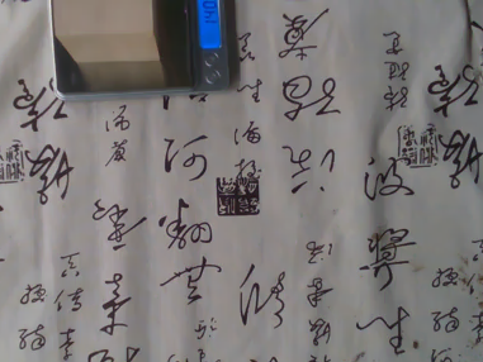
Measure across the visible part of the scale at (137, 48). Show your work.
Real size ≈ 12.9 cm
Edge pixels: (53, 50), (233, 43)
Apparent size = √((233 - 53)² + (50 - 43)²) = 180 px
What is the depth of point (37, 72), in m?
0.416
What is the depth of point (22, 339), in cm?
41.3
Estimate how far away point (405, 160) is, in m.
0.420
